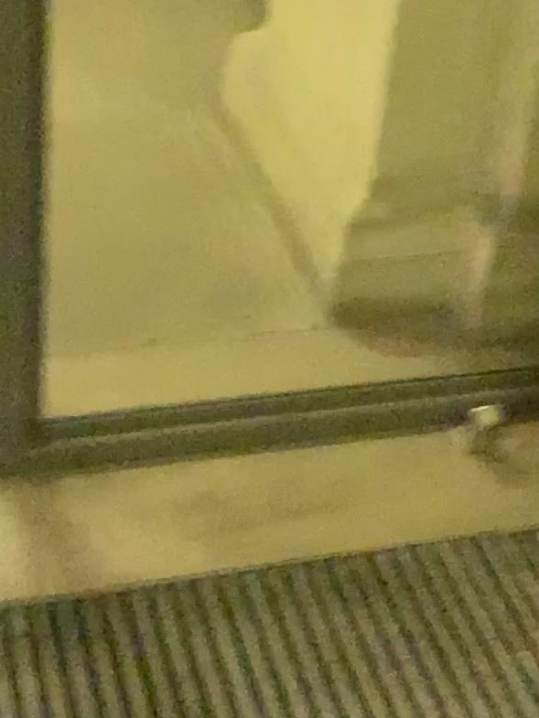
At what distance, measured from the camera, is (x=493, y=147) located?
2558 mm

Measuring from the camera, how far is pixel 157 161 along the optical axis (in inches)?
121

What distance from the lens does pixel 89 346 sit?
98.3 inches

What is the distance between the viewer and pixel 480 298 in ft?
8.52

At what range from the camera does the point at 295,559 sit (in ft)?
6.98

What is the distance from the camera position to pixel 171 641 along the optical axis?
1981mm

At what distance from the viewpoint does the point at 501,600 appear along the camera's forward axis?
2083mm

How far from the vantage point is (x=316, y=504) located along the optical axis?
7.33ft

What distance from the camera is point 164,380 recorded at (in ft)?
7.99
